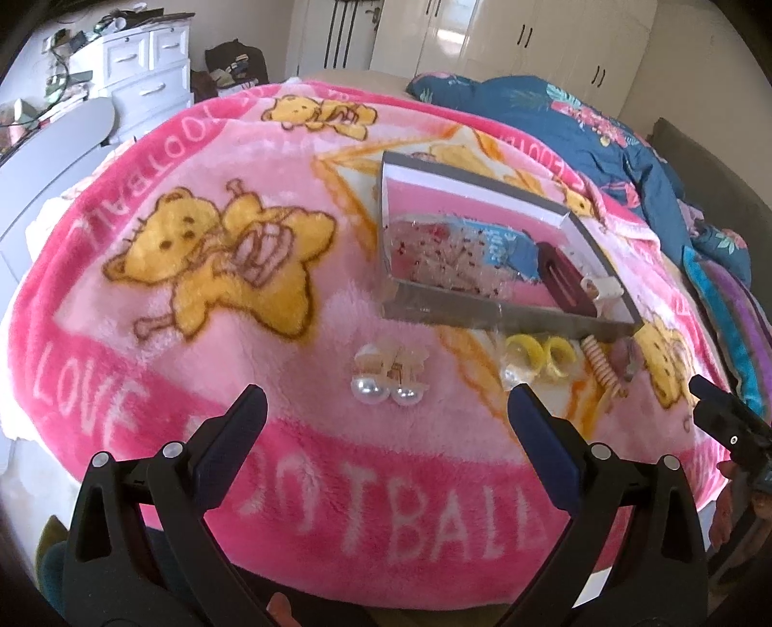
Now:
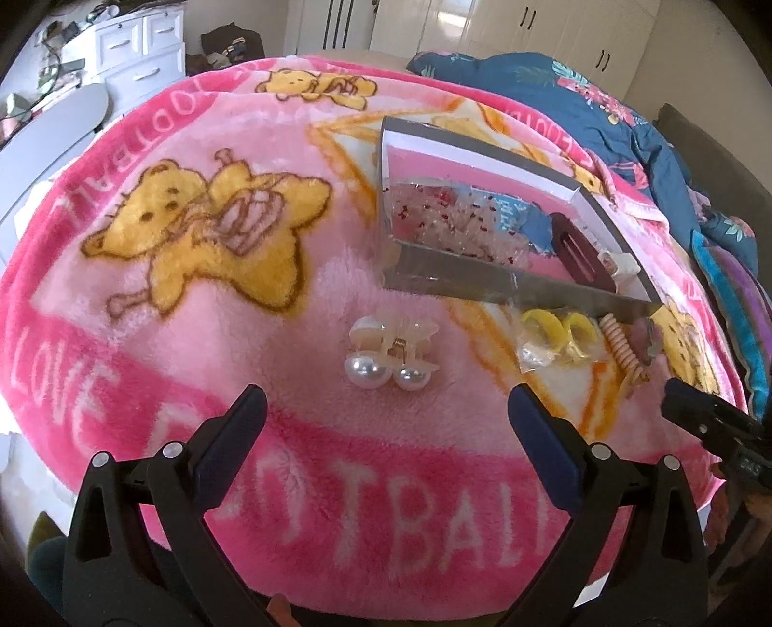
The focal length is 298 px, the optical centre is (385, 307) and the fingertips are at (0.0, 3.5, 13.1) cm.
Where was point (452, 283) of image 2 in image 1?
[443, 314]
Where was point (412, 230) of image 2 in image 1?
[408, 266]
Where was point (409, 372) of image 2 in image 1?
[404, 391]
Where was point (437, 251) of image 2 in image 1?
[429, 287]
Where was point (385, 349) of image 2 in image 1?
[384, 371]
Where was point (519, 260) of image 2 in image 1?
[503, 291]
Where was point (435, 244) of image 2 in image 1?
[428, 281]
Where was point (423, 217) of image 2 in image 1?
[418, 255]
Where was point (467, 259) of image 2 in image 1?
[456, 294]
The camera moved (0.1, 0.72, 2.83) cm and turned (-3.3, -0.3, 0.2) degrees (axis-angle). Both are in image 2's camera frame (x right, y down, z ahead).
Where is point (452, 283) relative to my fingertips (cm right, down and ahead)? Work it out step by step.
In image 1: (443, 314)
Lens distortion: small
With the camera's turn undone = (443, 314) rotated by (3.3, 0.3, -0.2) degrees = (445, 297)
Shift in y = 297 - 283 = 14 px
Pixels from centre = 297 - 307 = -10 px
Depth = (focal length * move down - pixels from centre * move ahead) / shift = (298 * 0.72 - (-10) * 2.83) / 14 = (214.56 - (-28.3)) / 14 = 242.86 / 14 = 17.3 cm
Right of the camera = (x - centre x) * depth / focal length = (452 - 385) * 17.3 / 298 = 3.9 cm
Down from the camera = (y - centre y) * depth / focal length = (283 - 307) * 17.3 / 298 = -1.4 cm
From the fingertips = (right, down, depth) - fingertips = (3.9, -1.4, 17.3) - (0.0, 3.5, 13.1) = (3.9, -4.9, 4.2) cm
Between the fingers? no
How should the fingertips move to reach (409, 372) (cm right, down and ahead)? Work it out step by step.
In image 1: (404, 391)
Lens distortion: small
With the camera's turn undone = (404, 391) rotated by (3.3, 0.3, -0.2) degrees = (406, 373)
Shift in x = 406 - 409 = -3 px, too small to triangulate
Depth by eye ≈ 13.8 cm
Right of the camera = (x - centre x) * depth / focal length = (409 - 385) * 13.8 / 298 = 1.1 cm
Down from the camera = (y - centre y) * depth / focal length = (372 - 307) * 13.8 / 298 = 3.0 cm
From the fingertips = (right, down, depth) - fingertips = (1.1, 3.0, 13.8) - (0.0, 3.5, 13.1) = (1.1, -0.5, 0.7) cm
Between the fingers? maybe
